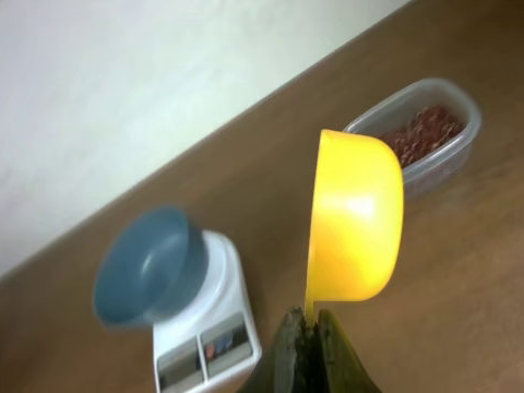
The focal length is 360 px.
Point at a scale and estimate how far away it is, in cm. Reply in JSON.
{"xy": [206, 349], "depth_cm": 44.4}
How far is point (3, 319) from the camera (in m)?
0.736
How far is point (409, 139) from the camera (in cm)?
43.8
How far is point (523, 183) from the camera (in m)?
0.394
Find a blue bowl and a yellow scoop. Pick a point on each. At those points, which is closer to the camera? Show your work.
Blue bowl: pixel (151, 274), depth ≈ 53.2 cm
Yellow scoop: pixel (357, 194), depth ≈ 10.4 cm
Compare the depths: 10.4 < 53.2
Closer to the camera: yellow scoop
